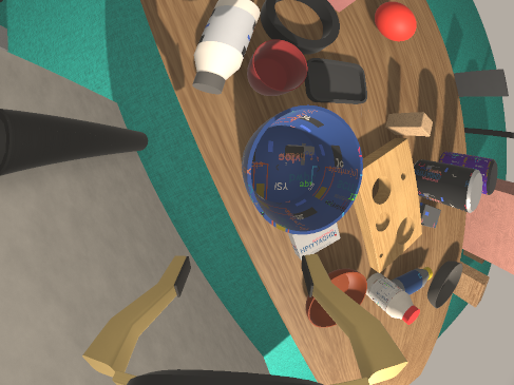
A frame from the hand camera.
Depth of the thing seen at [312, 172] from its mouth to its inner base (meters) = 0.071
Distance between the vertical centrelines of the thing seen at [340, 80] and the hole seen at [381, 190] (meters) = 0.157
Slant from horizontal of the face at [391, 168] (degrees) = 0
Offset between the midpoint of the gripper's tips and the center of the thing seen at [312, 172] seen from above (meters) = 0.088
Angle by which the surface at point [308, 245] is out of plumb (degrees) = 90
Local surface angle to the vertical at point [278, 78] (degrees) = 90
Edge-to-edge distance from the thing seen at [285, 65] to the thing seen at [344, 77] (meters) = 0.021
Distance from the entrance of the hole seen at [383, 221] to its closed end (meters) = 0.007
